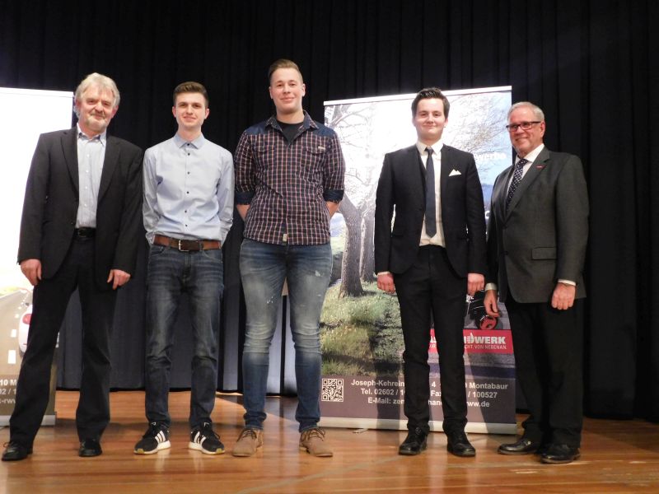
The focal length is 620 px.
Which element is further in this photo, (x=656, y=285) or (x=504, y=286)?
(x=656, y=285)

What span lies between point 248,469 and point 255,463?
0.10 m

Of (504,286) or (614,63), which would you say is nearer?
(504,286)

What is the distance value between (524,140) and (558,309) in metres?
0.79

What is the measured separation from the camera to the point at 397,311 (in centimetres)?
350

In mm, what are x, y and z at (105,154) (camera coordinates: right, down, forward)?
(-980, -405, 2688)

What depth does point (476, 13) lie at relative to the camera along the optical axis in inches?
177

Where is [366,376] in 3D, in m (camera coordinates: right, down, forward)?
(0.20, 0.72, 3.43)

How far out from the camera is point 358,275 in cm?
361

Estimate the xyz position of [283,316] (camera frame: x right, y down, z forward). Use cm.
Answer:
(-36, 56, 491)

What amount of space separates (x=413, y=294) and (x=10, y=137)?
2476 mm

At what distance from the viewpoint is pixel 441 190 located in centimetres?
279

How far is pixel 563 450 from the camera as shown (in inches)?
101

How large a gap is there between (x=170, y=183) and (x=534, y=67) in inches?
110

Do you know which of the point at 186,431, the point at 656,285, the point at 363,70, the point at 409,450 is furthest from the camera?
the point at 363,70

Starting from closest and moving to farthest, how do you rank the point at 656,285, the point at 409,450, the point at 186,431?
the point at 409,450 < the point at 186,431 < the point at 656,285

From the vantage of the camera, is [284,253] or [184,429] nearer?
[284,253]

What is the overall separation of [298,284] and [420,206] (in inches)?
25.6

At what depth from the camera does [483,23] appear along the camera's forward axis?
446cm

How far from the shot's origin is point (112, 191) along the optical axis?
8.69 ft

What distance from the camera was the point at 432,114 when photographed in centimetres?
278

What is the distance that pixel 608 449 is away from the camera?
2.94 m

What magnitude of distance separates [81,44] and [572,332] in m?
4.29
